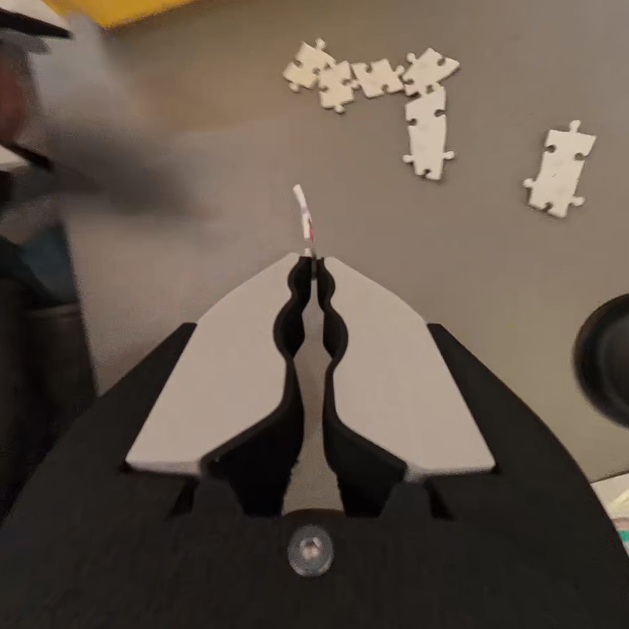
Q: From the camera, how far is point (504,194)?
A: About 0.259 metres.
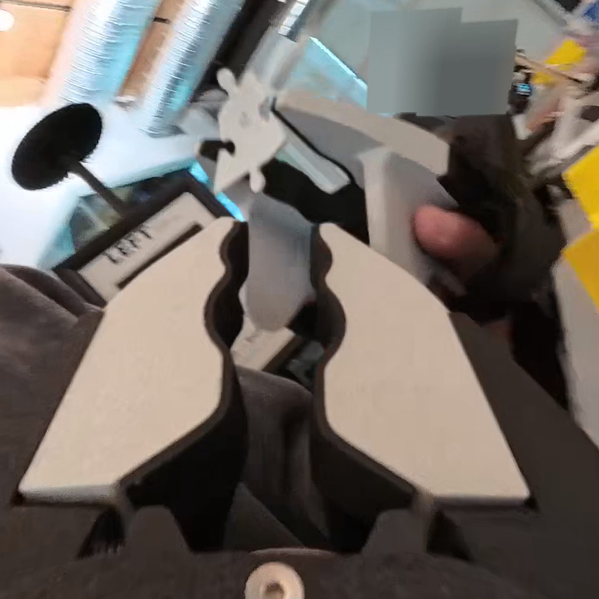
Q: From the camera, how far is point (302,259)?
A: About 0.186 metres.
